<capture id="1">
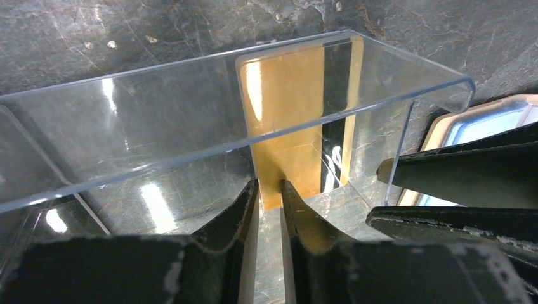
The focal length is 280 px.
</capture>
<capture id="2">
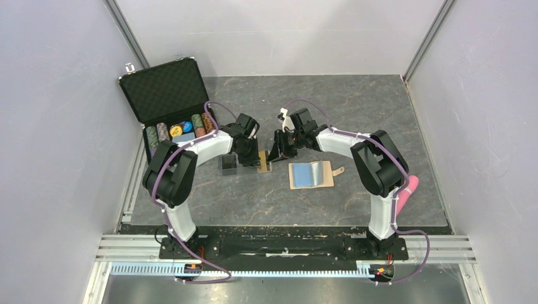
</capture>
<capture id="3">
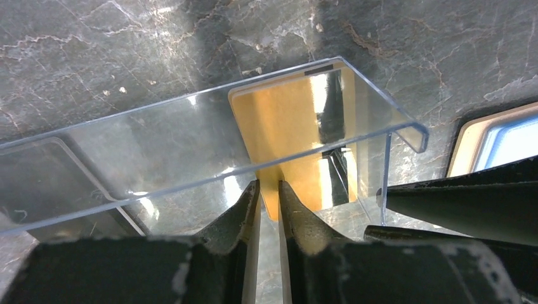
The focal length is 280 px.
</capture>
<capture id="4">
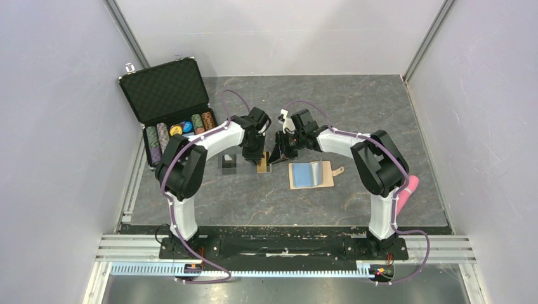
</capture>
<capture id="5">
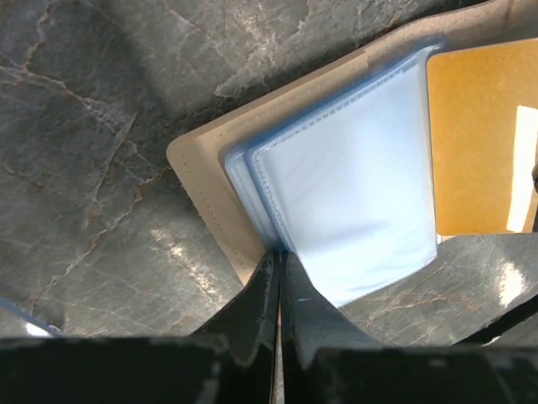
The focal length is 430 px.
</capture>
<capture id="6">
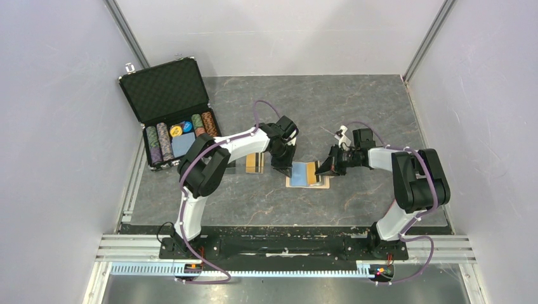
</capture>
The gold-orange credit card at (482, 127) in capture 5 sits 5.1 inches from the camera.
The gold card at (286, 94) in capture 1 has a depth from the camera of 4.7 inches.
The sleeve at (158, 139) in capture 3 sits 5.5 inches from the camera.
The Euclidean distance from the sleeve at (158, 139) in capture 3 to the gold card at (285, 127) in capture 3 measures 2.5 inches.
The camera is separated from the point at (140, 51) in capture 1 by 4.0 inches.
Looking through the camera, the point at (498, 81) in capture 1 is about 7.1 inches away.
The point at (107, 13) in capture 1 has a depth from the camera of 3.6 inches.
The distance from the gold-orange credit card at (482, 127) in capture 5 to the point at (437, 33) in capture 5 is 1.3 inches.
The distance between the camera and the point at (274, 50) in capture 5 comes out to 4.2 inches.
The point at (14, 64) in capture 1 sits 3.6 inches from the camera.
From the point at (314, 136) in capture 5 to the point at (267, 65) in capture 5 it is 0.9 inches.
